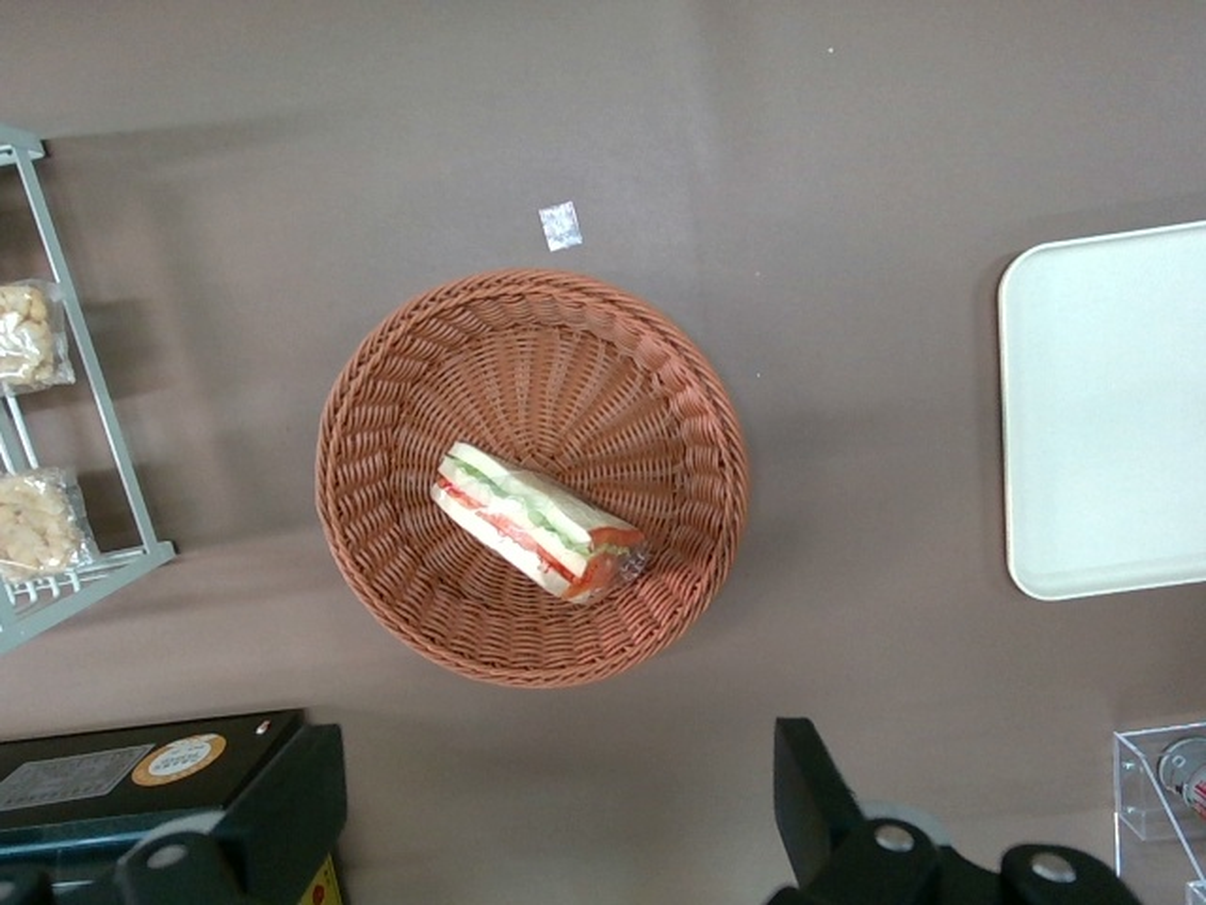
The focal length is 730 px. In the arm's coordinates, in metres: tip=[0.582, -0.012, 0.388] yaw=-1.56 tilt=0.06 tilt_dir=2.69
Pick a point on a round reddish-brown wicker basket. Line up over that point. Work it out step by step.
Round reddish-brown wicker basket: pixel (566, 359)
Spot straight below the gripper: (602, 423)
Error right in the picture ≈ -0.026 m
Error up in the picture ≈ 0.046 m
Picture right, in the arm's axes = (cos(yaw), sin(yaw)) = (cos(-1.56), sin(-1.56)) = (0.011, -1.000)
Picture up, in the arm's axes = (-sin(yaw), cos(yaw)) = (1.000, 0.011)
Move = error right × picture right + error up × picture up = -0.026 × (0.011, -1.000) + 0.046 × (1.000, 0.011) = (0.046, 0.027) m
Goal = tip + move = (0.582, -0.012) + (0.046, 0.027) = (0.628, 0.015) m
Length of the move = √(0.046² + 0.027²) = 0.053 m
Lined up before the move (within 0.02 m)? 0.053 ≥ 0.02, so no
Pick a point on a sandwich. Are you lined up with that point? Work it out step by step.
Sandwich: pixel (537, 523)
Spot straight below the gripper: (602, 423)
Error right in the picture ≈ -0.039 m
Error up in the picture ≈ -0.048 m
Picture right, in the arm's axes = (cos(yaw), sin(yaw)) = (cos(-1.56), sin(-1.56)) = (0.011, -1.000)
Picture up, in the arm's axes = (-sin(yaw), cos(yaw)) = (1.000, 0.011)
Move = error right × picture right + error up × picture up = -0.039 × (0.011, -1.000) + (-0.048) × (1.000, 0.011) = (-0.048, 0.038) m
Goal = tip + move = (0.582, -0.012) + (-0.048, 0.038) = (0.534, 0.026) m
Length of the move = √((-0.048)² + 0.038²) = 0.061 m
Lined up (within 0.02 m)? 0.061 ≥ 0.02, so no
